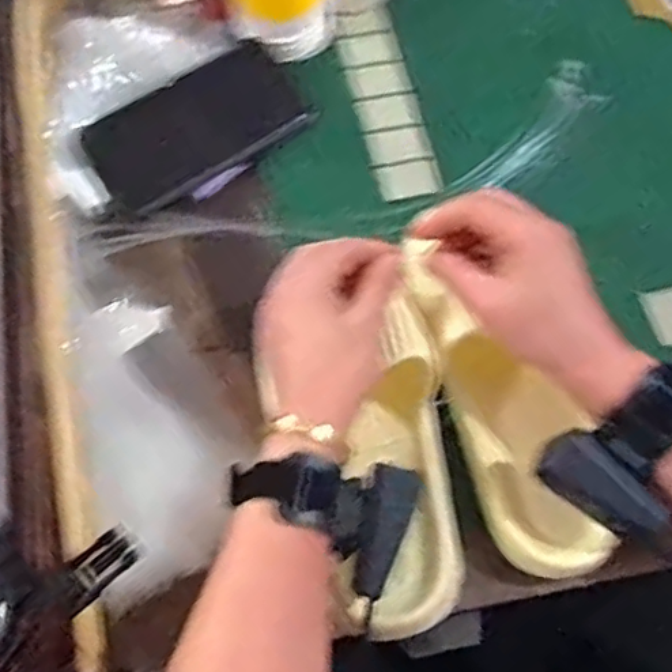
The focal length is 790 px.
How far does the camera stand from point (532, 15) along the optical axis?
664 millimetres

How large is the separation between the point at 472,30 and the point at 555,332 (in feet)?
1.196

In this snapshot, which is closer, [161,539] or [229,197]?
[161,539]

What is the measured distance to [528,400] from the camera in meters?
0.465

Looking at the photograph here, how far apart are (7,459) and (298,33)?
40.0 centimetres

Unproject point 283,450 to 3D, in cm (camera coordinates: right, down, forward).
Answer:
(-2.6, 5.8, 40.0)

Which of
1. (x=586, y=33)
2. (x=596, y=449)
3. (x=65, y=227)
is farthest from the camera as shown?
(x=586, y=33)

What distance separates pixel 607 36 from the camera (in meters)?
0.651

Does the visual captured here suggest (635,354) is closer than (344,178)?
Yes

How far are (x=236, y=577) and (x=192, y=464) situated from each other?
10.8 centimetres

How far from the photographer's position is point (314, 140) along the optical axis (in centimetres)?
59.0

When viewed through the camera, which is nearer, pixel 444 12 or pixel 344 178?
pixel 344 178

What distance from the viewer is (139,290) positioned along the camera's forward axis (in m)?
0.537

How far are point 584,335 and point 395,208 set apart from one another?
189 millimetres

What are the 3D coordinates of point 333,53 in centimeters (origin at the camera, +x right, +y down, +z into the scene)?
(-0.1, -22.0, 61.3)

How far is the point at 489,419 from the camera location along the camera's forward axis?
47.7cm

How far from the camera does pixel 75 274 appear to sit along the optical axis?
20.70 inches

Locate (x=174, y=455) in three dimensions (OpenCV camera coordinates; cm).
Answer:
(-9.6, 7.0, 47.3)

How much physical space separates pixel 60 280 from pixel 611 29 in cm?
48.0

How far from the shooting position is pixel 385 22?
2.089 ft

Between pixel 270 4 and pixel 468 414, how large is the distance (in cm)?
33.6

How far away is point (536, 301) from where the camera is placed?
0.431m

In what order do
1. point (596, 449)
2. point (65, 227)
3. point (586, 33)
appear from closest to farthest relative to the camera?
point (596, 449) → point (65, 227) → point (586, 33)
